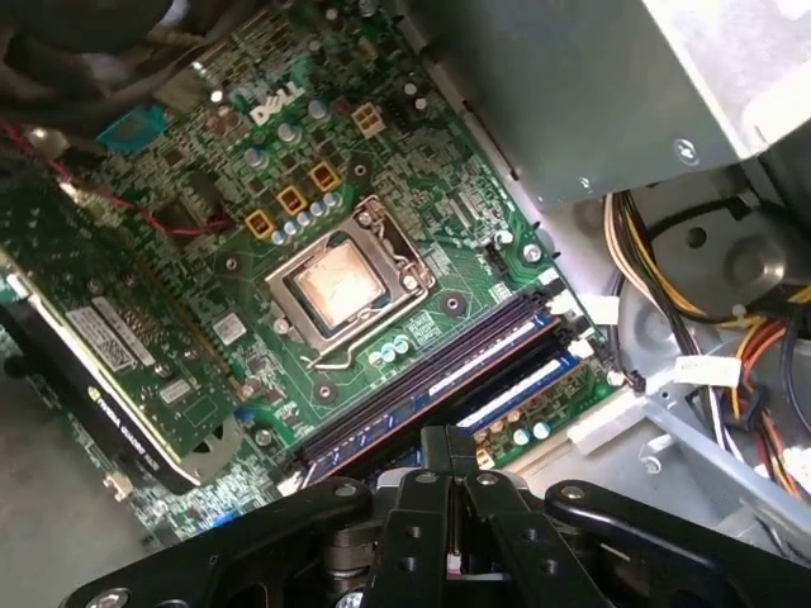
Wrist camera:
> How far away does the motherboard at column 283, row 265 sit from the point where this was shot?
9.1 inches
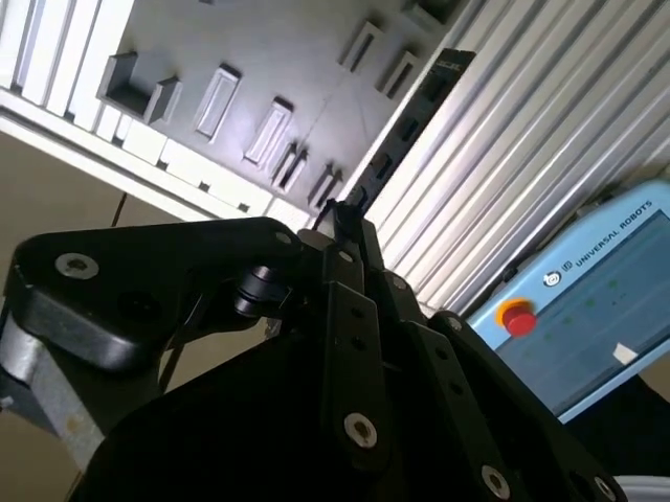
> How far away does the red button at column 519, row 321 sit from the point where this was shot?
15.2 inches
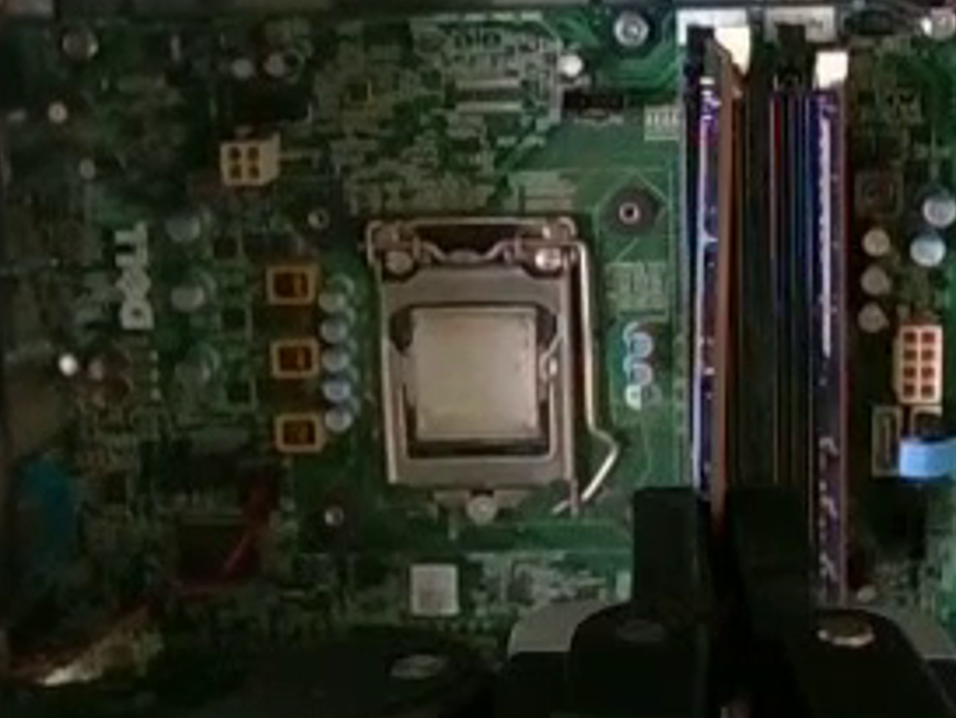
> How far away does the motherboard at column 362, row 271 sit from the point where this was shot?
13.1 inches
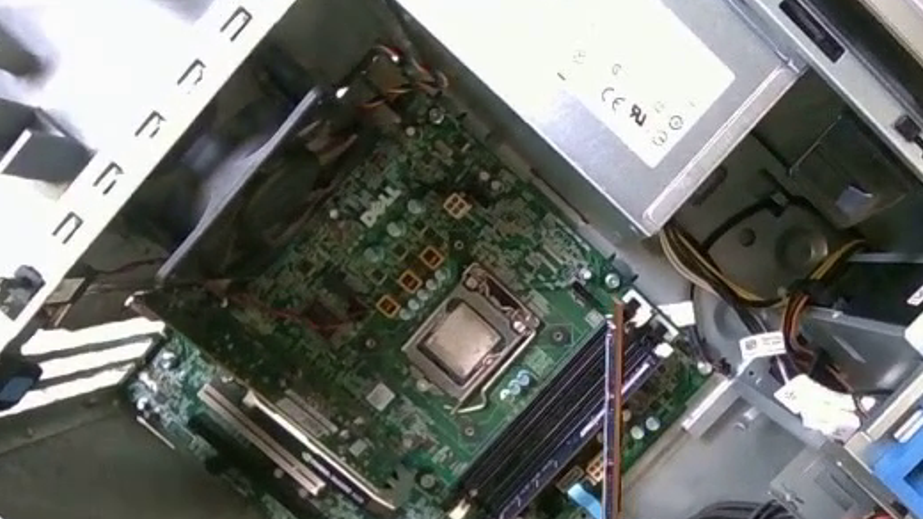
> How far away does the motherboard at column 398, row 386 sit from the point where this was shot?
15.8 inches
